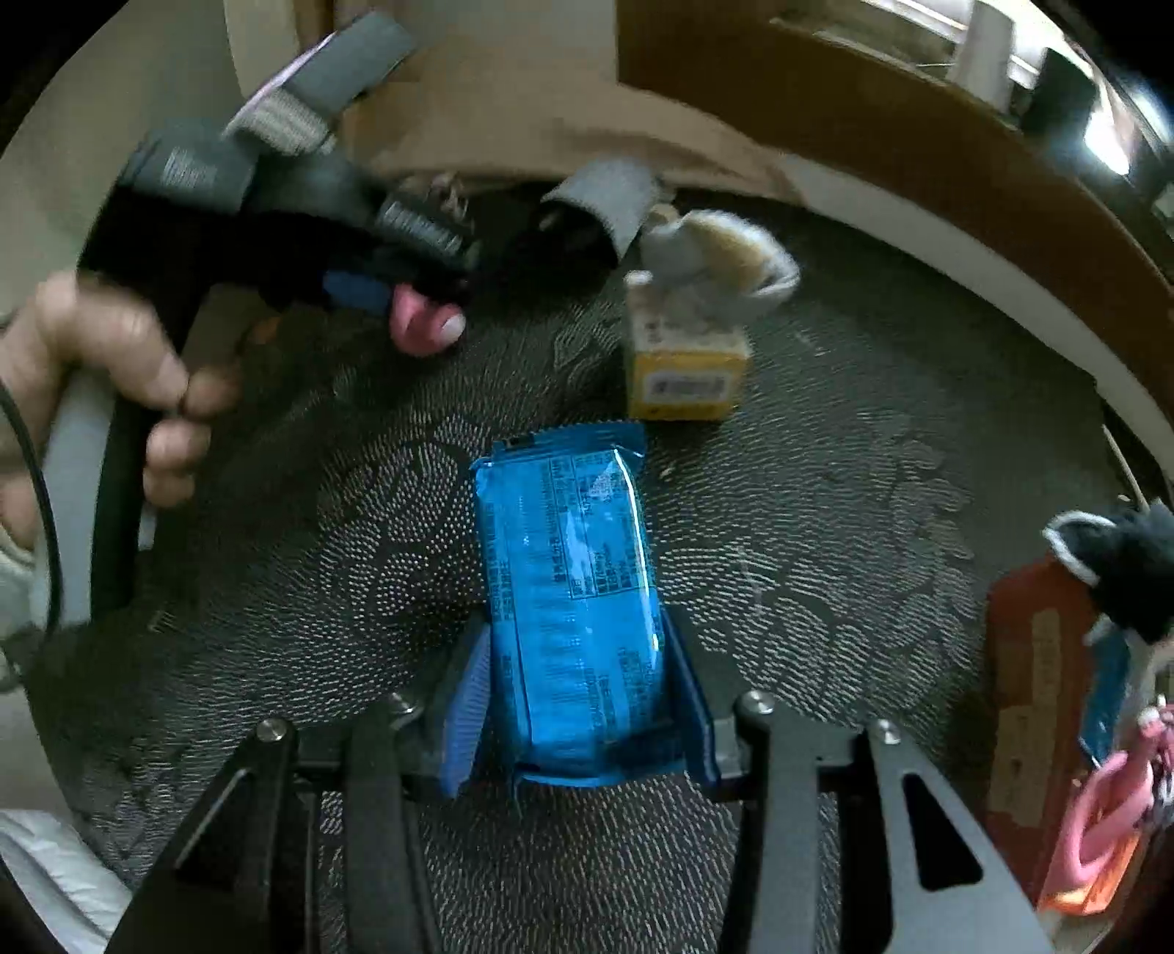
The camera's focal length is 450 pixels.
(1) Set the gripper width for the blue packet located at (580,697): how wide is it? Give it in centimeters.
Solution: Approx. 4.2 cm.
(2) From the camera's point of view, is the blue packet located at (580,697) or the small box located at (687,372) farther away?
Solution: The small box.
